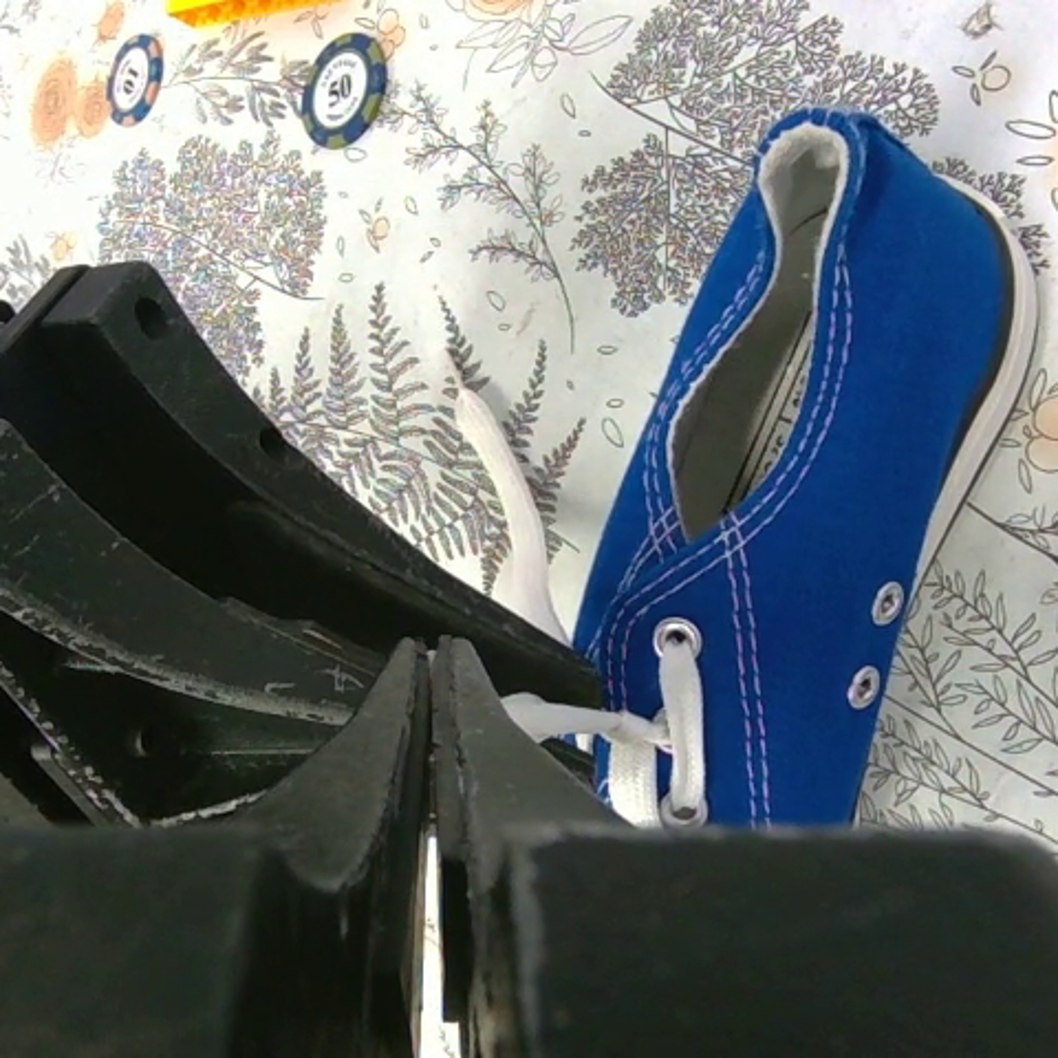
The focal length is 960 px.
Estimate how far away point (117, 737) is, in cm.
16.0
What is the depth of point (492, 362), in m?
0.294
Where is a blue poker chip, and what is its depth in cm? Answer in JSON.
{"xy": [349, 82], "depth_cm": 33.5}
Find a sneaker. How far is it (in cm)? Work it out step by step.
Location: (854, 347)
Edge pixels: (649, 422), (932, 550)
Size in the image = sqrt((932 - 649)**2 + (550 - 422)**2) = 311 px
True size ~ 5.8 cm
Depth = focal length * true size / size in the image = 960 * 5.8 / 311 = 17.9 cm
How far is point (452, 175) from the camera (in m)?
0.306
